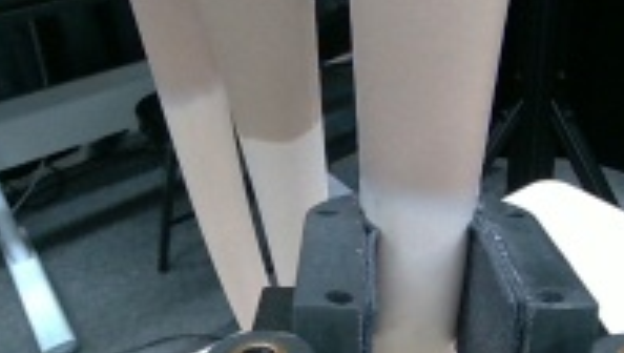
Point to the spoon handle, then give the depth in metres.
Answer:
[427, 67], 0.083 metres

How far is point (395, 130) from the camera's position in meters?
0.089

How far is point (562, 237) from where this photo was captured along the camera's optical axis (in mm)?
566

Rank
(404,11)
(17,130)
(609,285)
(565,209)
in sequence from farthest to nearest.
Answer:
(17,130)
(565,209)
(609,285)
(404,11)

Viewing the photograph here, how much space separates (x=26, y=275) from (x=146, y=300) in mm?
289

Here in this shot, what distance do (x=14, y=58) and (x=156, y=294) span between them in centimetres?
65.0

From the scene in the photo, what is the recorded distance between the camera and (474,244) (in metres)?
0.097

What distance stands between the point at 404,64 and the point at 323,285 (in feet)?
0.093

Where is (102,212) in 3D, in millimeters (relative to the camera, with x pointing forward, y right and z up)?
(1920, -567, -103)

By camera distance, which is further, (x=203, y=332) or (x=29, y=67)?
(x=29, y=67)

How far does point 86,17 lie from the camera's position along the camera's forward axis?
68.20 inches

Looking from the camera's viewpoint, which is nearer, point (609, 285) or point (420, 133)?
point (420, 133)

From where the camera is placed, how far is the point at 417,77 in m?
0.084

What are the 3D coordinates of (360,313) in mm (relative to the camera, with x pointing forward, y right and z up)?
(78, 6, -16)

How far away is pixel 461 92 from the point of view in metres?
0.085

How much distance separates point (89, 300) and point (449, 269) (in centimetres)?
161.4

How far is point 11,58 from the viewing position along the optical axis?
170.1 centimetres

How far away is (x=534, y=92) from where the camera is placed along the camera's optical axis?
1.501m
